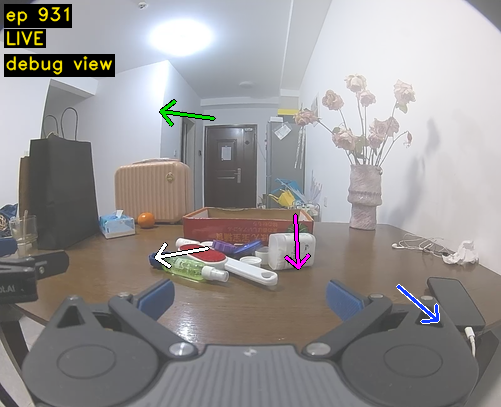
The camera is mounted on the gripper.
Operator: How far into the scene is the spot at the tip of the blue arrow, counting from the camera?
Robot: Approximately 65 millimetres
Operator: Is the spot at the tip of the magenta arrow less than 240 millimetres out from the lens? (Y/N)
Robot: N
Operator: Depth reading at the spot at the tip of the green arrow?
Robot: Approximately 2778 millimetres
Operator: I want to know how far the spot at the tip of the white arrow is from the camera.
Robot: Approximately 439 millimetres
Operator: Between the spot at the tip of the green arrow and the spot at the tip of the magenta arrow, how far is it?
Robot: Approximately 3149 millimetres
